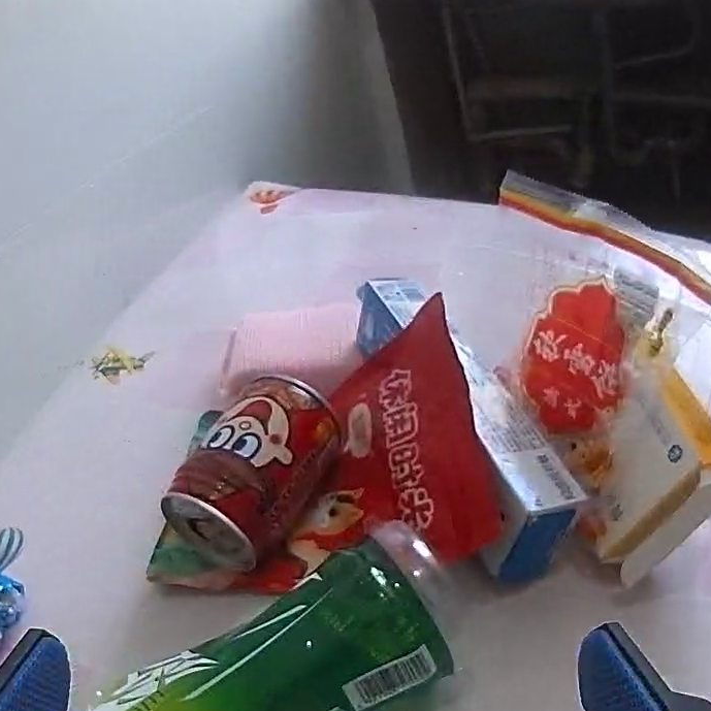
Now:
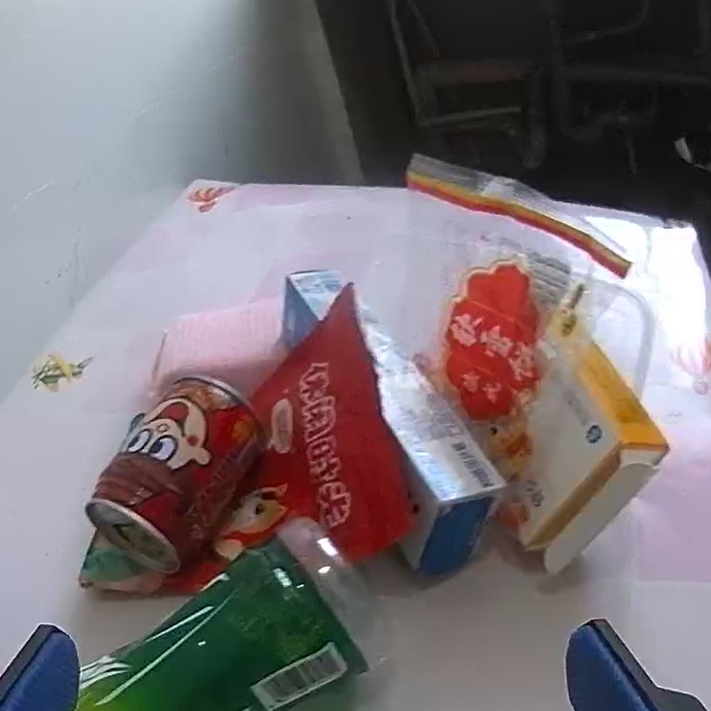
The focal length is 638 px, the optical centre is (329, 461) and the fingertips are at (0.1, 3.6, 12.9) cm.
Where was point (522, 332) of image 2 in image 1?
[606, 351]
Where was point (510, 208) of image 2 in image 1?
[600, 230]
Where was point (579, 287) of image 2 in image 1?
[666, 312]
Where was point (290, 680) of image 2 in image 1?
[381, 681]
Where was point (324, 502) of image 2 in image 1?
[406, 507]
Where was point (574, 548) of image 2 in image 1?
[648, 563]
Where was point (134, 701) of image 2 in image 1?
[223, 697]
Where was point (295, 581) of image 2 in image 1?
[392, 581]
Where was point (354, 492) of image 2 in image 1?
[438, 499]
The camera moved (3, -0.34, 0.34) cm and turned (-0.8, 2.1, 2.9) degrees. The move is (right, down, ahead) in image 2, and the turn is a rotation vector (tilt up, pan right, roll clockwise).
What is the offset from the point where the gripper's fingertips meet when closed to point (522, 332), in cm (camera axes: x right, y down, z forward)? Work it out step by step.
In image 1: (606, 351)
Lens distortion: too large to triangulate
Depth ≈ 28.6 cm
Right of the camera ≈ 9.1 cm
Down from the camera ≈ -6.0 cm
Offset = (right, down, depth) - fingertips = (9.1, -6.0, 28.6) - (0.1, 3.6, 12.9) = (9.0, -9.6, 15.7) cm
Between the fingers? no
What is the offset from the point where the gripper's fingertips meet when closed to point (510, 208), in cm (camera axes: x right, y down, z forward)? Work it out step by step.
In image 1: (600, 230)
Lens distortion: too large to triangulate
Depth ≈ 26.1 cm
Right of the camera ≈ 8.1 cm
Down from the camera ≈ -11.3 cm
Offset = (right, down, depth) - fingertips = (8.1, -11.3, 26.1) - (0.1, 3.6, 12.9) = (8.0, -14.9, 13.2) cm
Between the fingers? no
